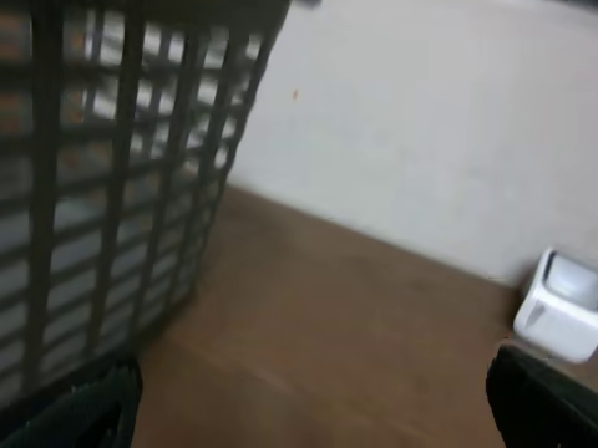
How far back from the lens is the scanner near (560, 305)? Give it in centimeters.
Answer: 46.1 cm
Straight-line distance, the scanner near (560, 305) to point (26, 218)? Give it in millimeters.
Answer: 521 mm
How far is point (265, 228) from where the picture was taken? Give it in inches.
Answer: 21.7 in
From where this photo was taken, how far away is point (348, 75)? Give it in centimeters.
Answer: 57.0 cm
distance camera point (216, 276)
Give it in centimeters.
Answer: 42.7 cm
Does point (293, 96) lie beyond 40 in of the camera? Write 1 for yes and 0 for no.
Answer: 0
